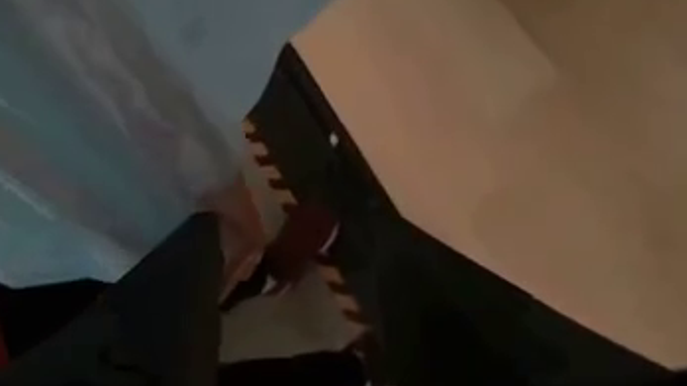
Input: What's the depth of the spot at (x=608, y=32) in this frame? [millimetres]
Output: Looking through the camera, the spot at (x=608, y=32) is about 339 mm away.
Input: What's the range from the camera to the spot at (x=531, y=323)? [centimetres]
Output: The spot at (x=531, y=323) is at a depth of 7.4 cm.
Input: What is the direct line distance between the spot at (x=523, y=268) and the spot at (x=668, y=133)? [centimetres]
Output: Going straight from the spot at (x=523, y=268) to the spot at (x=668, y=133) covers 9.8 cm.
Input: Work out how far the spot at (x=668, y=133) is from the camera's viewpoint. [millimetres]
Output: From where the picture was taken, the spot at (x=668, y=133) is about 331 mm away.
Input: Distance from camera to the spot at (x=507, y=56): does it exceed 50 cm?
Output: No.
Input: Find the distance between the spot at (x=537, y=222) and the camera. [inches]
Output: Relative to the camera, the spot at (x=537, y=222) sits at a depth of 14.4 in.
